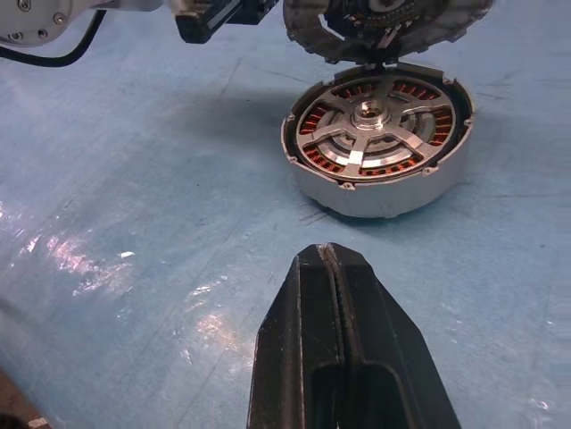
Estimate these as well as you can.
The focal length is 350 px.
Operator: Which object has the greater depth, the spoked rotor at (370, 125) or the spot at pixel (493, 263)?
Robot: The spoked rotor at (370, 125)
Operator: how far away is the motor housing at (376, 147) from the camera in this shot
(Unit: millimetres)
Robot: Approx. 171 millimeters
